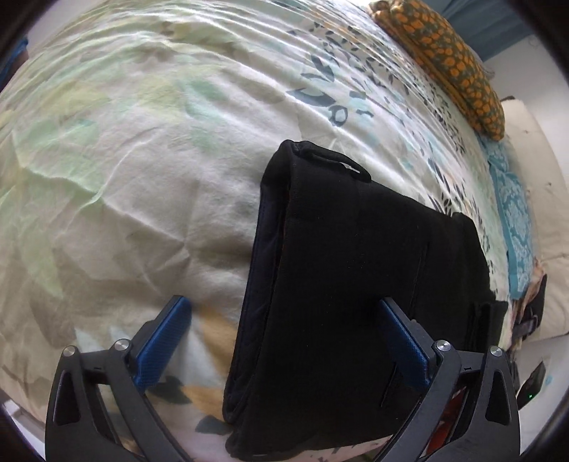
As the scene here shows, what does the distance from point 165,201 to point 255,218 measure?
0.052 meters

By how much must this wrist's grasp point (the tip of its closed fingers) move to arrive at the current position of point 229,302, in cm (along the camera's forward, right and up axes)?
(-2.3, -2.6, 0.0)

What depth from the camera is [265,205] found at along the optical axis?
12.0 cm

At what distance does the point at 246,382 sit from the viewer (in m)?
0.087

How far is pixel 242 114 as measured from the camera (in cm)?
14.4

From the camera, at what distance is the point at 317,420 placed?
8.6 cm

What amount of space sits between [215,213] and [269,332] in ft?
0.228

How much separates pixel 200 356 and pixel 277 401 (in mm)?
44

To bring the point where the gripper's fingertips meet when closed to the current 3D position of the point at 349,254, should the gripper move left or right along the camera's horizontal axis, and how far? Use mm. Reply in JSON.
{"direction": "right", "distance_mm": 30}

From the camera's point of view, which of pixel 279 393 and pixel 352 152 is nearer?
pixel 279 393

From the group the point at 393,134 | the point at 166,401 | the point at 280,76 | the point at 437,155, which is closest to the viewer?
the point at 166,401

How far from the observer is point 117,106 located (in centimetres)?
10.4

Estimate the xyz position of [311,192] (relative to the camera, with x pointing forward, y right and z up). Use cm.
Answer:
(9.0, 1.3, 1.8)

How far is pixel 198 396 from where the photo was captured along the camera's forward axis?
8.5cm

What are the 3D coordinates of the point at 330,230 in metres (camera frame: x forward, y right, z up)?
(0.091, 0.021, 0.002)

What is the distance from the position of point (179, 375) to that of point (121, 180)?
11.1 centimetres

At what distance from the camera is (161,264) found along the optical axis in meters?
0.099

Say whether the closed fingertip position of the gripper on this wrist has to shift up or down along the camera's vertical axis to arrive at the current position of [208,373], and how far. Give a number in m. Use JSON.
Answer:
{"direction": "down", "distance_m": 0.036}

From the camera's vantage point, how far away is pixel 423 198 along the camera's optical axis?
0.709 ft

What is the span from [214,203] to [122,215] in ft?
0.174

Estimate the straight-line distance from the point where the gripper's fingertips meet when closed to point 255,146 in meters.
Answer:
0.096

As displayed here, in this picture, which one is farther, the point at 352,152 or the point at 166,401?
the point at 352,152

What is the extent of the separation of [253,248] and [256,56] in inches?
7.98

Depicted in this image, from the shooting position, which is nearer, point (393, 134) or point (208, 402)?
point (208, 402)

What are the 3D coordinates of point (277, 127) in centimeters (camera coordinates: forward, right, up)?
(15.4, -0.3, 8.3)

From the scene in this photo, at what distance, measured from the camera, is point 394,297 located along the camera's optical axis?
0.108 meters

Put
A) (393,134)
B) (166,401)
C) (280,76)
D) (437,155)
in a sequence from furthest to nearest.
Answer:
(437,155) > (393,134) > (280,76) > (166,401)
